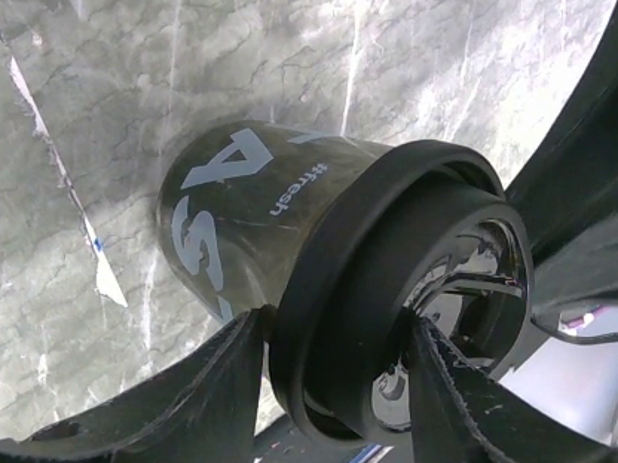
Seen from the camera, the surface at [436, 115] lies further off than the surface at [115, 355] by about 70 millimeters.
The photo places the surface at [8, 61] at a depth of 163 millimeters.
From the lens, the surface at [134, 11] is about 179 millimeters away.
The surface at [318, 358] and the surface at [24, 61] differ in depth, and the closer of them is the surface at [318, 358].
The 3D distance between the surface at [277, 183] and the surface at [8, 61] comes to 80 millimeters.
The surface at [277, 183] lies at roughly 151 millimeters from the camera.
